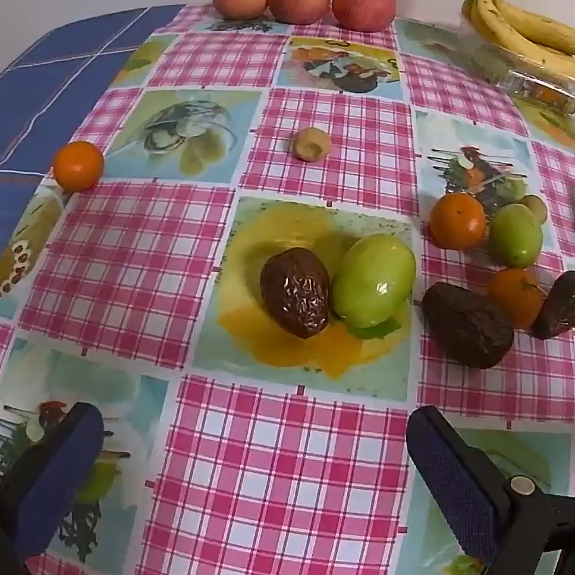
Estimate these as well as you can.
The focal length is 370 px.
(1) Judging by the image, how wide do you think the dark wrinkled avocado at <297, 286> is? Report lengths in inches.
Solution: 1.3 inches.
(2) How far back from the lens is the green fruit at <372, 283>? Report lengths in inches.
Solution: 6.5 inches.
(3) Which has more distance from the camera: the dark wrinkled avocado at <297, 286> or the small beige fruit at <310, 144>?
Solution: The small beige fruit.
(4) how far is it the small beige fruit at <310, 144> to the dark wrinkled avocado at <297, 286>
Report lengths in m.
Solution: 0.114 metres.
